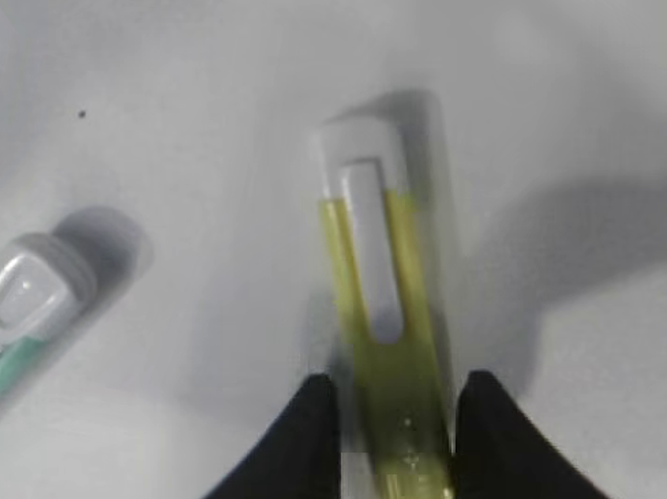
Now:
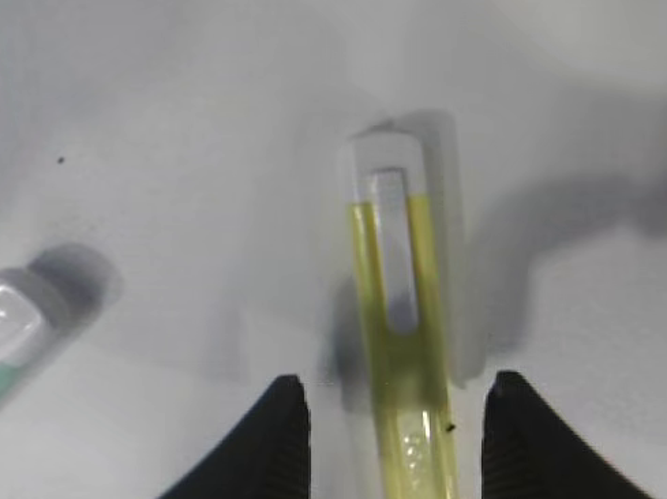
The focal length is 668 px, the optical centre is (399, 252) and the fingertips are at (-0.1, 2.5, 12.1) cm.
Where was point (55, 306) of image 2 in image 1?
[81, 276]
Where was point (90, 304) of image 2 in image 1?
[118, 275]
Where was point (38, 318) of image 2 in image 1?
[64, 289]
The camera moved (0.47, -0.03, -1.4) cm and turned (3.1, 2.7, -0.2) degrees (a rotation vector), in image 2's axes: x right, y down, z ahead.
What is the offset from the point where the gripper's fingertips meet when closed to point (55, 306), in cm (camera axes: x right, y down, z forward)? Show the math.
Match in image 1: (81, 276)
Lens distortion: small
Corrected for the turn = (81, 276) rotated by (-3.1, -2.7, 0.2) degrees = (40, 312)
Shift in x = 40 - 55 = -15 px
Pixels from centre = 40 - 399 = -359 px
Depth = (focal length × move right - pixels from centre × move ahead) / shift = (668 × 0.47 - (-359) × (-1.4)) / (-15) = (313.96 - 502.6) / (-15) = -188.64 / (-15) = 12.6 cm
Right of the camera = (x - centre x) × depth / focal length = (55 - 399) × 12.6 / 668 = -6.5 cm
Down from the camera = (y - centre y) × depth / focal length = (306 - 252) × 12.6 / 668 = 1.0 cm
From the fingertips = (right, down, depth) - fingertips = (-6.5, 1.0, 12.6) - (-0.1, 2.5, 12.1) = (-6.4, -1.5, 0.5) cm
Would the fingertips close on that exact spot? no
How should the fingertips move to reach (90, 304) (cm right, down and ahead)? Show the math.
Match in image 1: (118, 275)
Lens distortion: small
Corrected for the turn = (118, 275) rotated by (-3.1, -2.7, 0.2) degrees = (79, 311)
Shift in x = 79 - 90 = -11 px
Pixels from centre = 79 - 399 = -320 px
Depth = (focal length × move right - pixels from centre × move ahead) / shift = (668 × 0.47 - (-320) × (-1.4)) / (-11) = (313.96 - 448) / (-11) = -134.04 / (-11) = 12.2 cm
Right of the camera = (x - centre x) × depth / focal length = (90 - 399) × 12.2 / 668 = -5.6 cm
Down from the camera = (y - centre y) × depth / focal length = (304 - 252) × 12.2 / 668 = 0.9 cm
From the fingertips = (right, down, depth) - fingertips = (-5.6, 0.9, 12.2) - (-0.1, 2.5, 12.1) = (-5.5, -1.6, 0.1) cm
Would the fingertips close on that exact spot? no
